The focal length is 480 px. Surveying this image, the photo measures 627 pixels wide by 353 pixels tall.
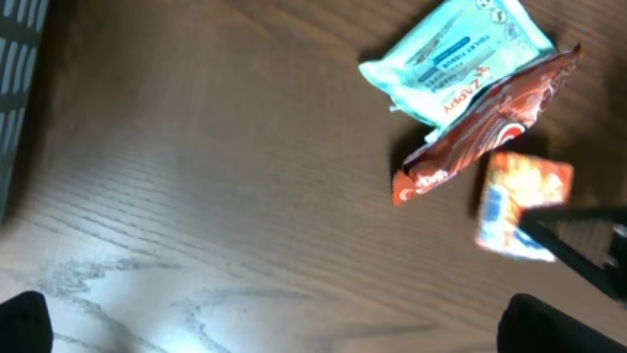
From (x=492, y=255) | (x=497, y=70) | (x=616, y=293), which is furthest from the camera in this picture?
(x=492, y=255)

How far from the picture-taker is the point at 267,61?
341 millimetres

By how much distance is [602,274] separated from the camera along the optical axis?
32.8cm

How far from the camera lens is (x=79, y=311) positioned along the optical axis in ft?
1.110

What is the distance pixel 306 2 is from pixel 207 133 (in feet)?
0.394

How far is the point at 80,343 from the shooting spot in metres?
0.342

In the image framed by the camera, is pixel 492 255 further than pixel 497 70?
Yes

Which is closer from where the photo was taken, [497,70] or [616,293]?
[616,293]

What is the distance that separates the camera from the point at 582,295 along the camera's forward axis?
17.46 inches

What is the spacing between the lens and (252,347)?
1.234ft

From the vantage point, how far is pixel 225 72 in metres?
0.335

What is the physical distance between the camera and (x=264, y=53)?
34.0cm

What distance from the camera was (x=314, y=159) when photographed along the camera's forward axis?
14.27 inches

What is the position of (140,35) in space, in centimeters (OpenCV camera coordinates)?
(-12.1, -9.8, 31.6)

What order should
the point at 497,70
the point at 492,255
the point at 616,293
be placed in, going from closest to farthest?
1. the point at 616,293
2. the point at 497,70
3. the point at 492,255

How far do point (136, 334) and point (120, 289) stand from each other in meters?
0.038

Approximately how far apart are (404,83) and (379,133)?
0.047 m

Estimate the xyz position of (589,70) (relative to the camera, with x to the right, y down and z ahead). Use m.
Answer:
(0.228, -0.088, 0.408)

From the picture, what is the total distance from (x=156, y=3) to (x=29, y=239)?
19.0 centimetres

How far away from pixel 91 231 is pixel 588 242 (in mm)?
347

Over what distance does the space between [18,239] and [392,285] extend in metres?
0.287

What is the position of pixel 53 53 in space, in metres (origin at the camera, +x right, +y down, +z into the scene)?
(-0.178, -0.084, 0.304)

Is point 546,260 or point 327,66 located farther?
point 546,260
